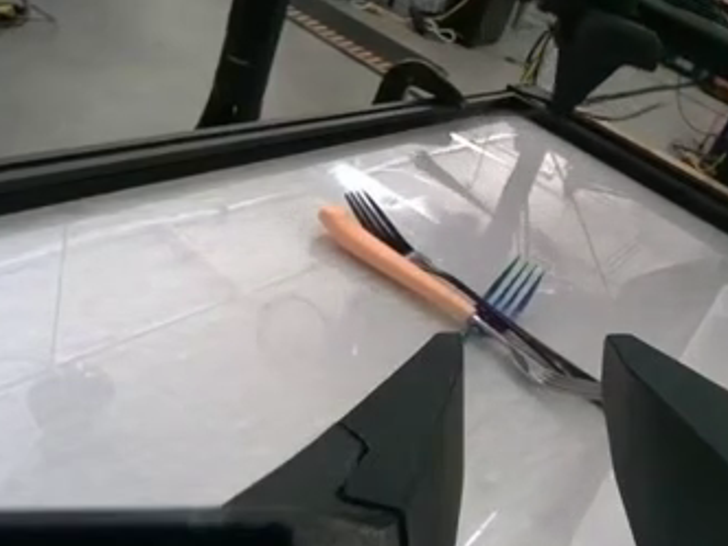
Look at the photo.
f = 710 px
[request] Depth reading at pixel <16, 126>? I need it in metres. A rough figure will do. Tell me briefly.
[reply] From the lens, pixel <16, 126> is about 2.22 m away.
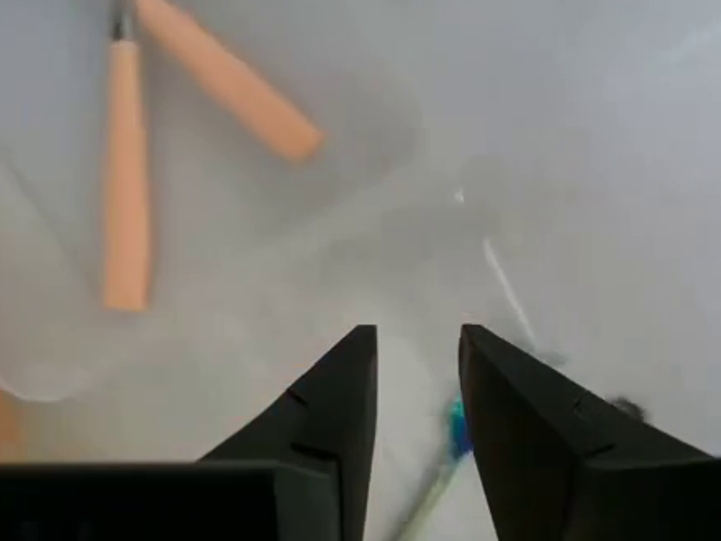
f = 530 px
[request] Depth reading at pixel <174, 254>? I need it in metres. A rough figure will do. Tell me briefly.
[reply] From the lens, pixel <174, 254> is about 0.24 m away.
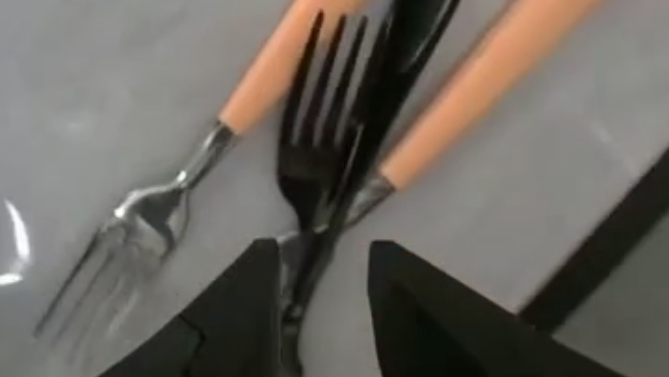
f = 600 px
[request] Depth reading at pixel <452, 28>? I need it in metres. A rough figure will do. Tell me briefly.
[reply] From the lens, pixel <452, 28> is about 0.20 m away.
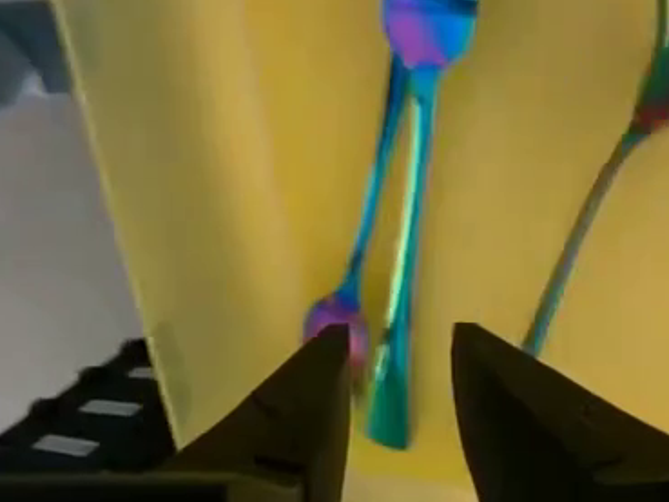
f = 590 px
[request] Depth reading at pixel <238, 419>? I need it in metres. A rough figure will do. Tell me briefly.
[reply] From the lens, pixel <238, 419> is about 0.07 m away.
